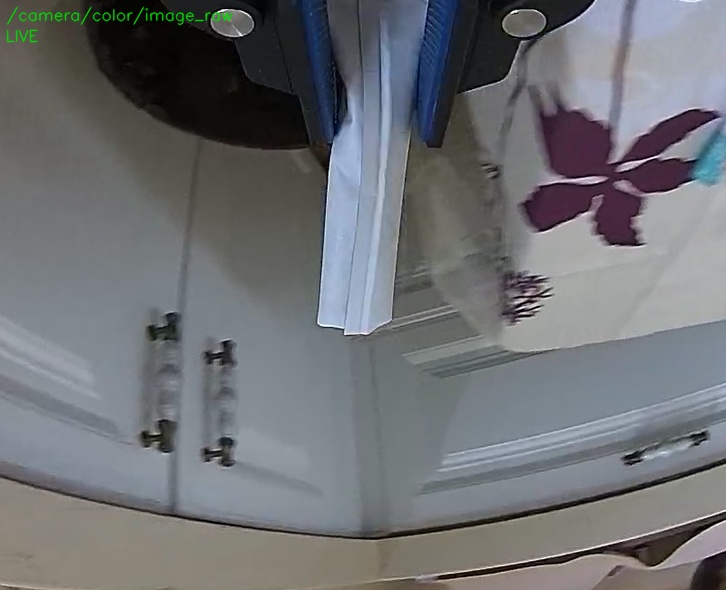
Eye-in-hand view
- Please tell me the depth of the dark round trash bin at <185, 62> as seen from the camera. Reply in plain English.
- Around 42.9 centimetres.
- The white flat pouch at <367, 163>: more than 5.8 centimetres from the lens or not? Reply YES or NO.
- YES
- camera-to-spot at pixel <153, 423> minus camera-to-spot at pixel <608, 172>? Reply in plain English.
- 16.9 centimetres, approximately.
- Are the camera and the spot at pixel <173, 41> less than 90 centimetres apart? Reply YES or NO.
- YES
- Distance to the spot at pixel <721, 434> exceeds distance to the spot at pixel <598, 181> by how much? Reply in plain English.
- Looks like 34.0 centimetres.
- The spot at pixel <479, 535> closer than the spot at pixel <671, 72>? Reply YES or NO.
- NO
